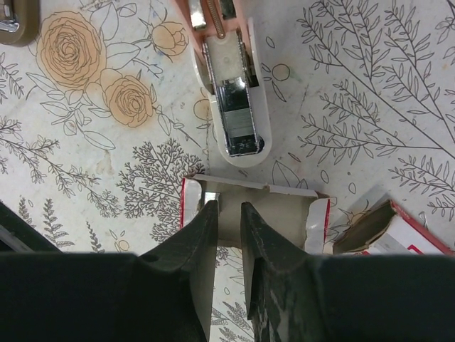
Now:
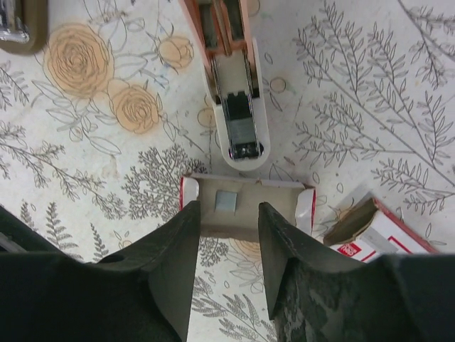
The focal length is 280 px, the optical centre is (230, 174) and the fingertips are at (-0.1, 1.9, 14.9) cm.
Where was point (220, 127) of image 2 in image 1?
[215, 118]
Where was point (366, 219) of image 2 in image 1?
[382, 224]
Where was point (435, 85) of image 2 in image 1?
out of view
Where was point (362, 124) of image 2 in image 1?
[378, 115]
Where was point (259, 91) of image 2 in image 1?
[258, 78]
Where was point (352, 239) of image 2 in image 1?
[365, 246]
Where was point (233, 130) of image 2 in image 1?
[229, 121]
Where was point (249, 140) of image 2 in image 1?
[248, 133]
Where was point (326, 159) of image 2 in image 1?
[336, 156]
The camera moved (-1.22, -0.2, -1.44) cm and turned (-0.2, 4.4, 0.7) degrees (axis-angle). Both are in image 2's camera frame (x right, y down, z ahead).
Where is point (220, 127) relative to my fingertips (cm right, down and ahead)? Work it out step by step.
In image 1: (215, 118)
Lens distortion: small
With the camera's turn undone = (215, 118) rotated by (0.2, -4.4, -0.7) degrees = (193, 117)
Shift in x = 193 - 220 = -27 px
Pixels from centre = 193 - 230 = -37 px
Depth = (focal length * move right - pixels from centre * move ahead) / shift = (280 * (-1.22) - (-37) * (-1.44)) / (-27) = (-341.6 - 53.28) / (-27) = -394.88 / (-27) = 14.6 cm
Right of the camera = (x - centre x) * depth / focal length = (220 - 230) * 14.6 / 280 = -0.5 cm
Down from the camera = (y - centre y) * depth / focal length = (127 - 174) * 14.6 / 280 = -2.5 cm
From the fingertips = (right, down, depth) - fingertips = (-0.5, -2.5, 14.6) - (-0.1, 1.9, 14.9) = (-0.4, -4.4, -0.3) cm
If I closed now, would that point be between the fingertips? no
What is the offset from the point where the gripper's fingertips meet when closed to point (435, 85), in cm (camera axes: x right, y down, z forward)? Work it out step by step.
In image 1: out of view, so can't triangulate
Depth: about 14.3 cm
Right of the camera: about 10.7 cm
Down from the camera: about -4.6 cm
From the fingertips = (right, down, depth) - fingertips = (10.7, -4.6, 14.3) - (-0.1, 1.9, 14.9) = (10.8, -6.5, -0.6) cm
If I closed now, would that point be between the fingertips? no
